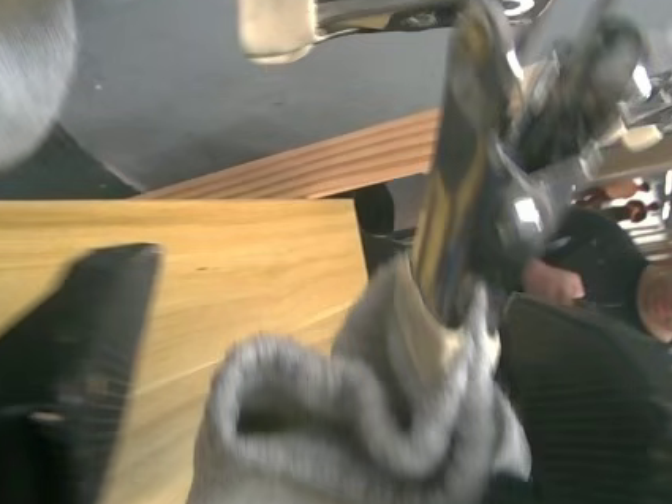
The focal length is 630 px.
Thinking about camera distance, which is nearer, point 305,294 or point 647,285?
point 305,294

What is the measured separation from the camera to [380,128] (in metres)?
0.510

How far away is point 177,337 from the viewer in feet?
1.141

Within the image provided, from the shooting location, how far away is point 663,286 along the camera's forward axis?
0.995 m

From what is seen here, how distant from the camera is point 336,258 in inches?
19.85

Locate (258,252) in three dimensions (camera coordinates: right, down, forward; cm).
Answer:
(-5.4, 0.0, 42.8)

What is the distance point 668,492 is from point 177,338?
0.309 meters

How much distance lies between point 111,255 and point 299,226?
385 mm

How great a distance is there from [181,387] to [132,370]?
0.873 ft

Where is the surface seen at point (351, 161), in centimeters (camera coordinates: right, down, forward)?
(1.3, -7.6, 52.9)

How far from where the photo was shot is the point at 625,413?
0.073 meters

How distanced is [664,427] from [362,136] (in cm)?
46.4

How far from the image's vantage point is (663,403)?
7.1cm

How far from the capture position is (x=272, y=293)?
0.427 meters

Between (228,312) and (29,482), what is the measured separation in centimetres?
33.1

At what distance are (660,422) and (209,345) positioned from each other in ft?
1.046

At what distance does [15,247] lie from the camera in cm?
28.3

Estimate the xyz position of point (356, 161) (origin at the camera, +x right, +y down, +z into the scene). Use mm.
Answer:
(17, -76, 527)

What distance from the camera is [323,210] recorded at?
0.506 metres
